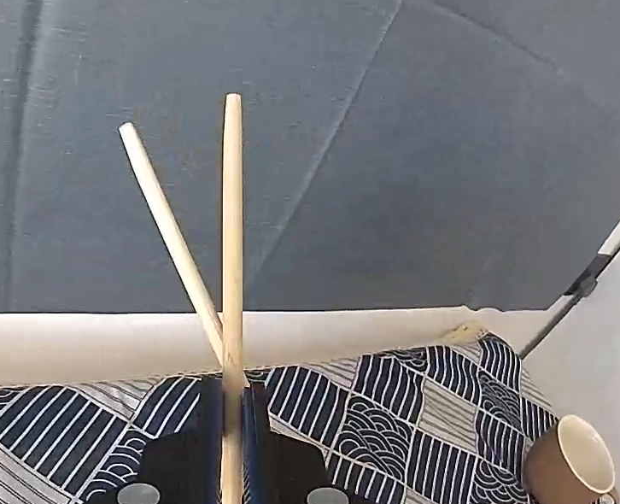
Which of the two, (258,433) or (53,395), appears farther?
(53,395)

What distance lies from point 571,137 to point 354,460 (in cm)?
38.4

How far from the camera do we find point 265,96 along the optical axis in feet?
1.02

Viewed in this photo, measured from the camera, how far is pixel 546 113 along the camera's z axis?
1.465ft

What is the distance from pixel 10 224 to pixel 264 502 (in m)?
0.29

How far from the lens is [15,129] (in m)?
0.25

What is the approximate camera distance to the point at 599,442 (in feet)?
1.62

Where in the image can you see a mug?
(574, 466)

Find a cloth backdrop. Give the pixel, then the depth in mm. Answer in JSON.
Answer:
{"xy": [59, 8], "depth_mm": 218}

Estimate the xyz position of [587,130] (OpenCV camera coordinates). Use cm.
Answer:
(30.4, -13.0, 50.1)

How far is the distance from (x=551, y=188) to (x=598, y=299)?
0.39 meters

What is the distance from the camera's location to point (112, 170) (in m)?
0.30

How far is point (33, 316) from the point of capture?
362 millimetres

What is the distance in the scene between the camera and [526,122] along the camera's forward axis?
1.451ft

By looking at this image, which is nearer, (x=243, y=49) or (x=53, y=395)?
(x=243, y=49)

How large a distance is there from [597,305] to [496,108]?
571 millimetres

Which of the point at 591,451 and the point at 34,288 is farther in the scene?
the point at 591,451

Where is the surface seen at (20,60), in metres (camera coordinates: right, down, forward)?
(-0.145, -0.101, 0.227)

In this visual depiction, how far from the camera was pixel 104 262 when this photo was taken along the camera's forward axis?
356 mm
